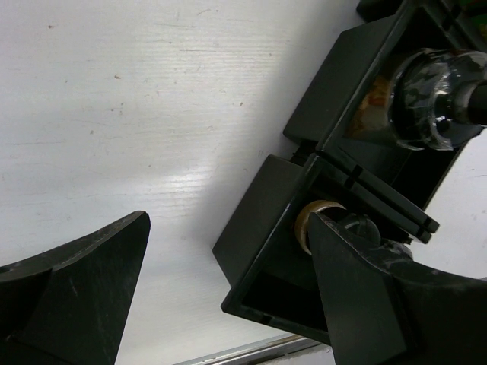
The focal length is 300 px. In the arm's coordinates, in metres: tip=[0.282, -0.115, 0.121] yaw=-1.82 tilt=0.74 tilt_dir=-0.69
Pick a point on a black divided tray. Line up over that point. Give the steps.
Black divided tray: at (428, 23)
Spot straight below the gripper: (186, 178)
Offset right in the image ≈ 0.147 m
Offset up in the image ≈ 0.110 m
Image right, in the arm's axes = (cos(yaw), sin(yaw)) = (cos(-1.82), sin(-1.82)) = (-0.247, -0.969)
Image up, in the arm's axes = (-sin(yaw), cos(yaw)) = (0.969, -0.247)
Move = offset right * image right + offset up * image up = 0.147 * (-0.247, -0.969) + 0.110 * (0.969, -0.247) = (0.070, -0.170) m
New position = tip + move = (0.282, -0.115) + (0.070, -0.170) = (0.352, -0.285) m
Distance to move = sqrt(0.070^2 + (-0.170)^2) = 0.184 m
Lined up before moving (within 0.02 m)? 0.184 >= 0.02, so no
